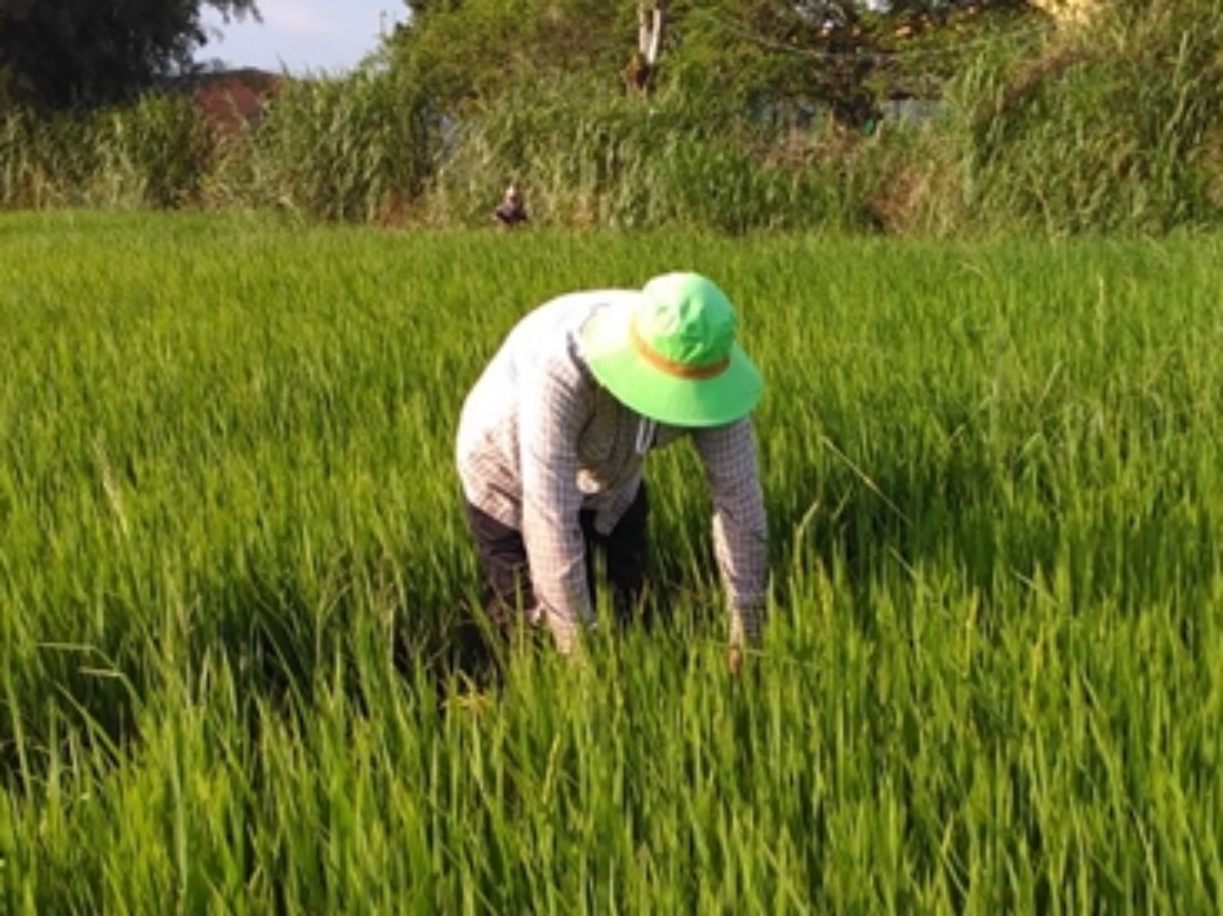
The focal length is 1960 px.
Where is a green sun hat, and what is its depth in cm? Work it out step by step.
Pixel: (674, 354)
Edge pixels: (591, 318), (761, 394)
Span in pixels = √((761 − 591)² + (394 − 318)²) = 186 px
True span ≈ 34.0 cm
Depth = focal length × true span / span in pixels = 1960 × 34.0 / 186 = 358.3 cm
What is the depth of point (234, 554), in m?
4.226
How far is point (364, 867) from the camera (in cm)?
277.1
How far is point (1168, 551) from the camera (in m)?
3.939
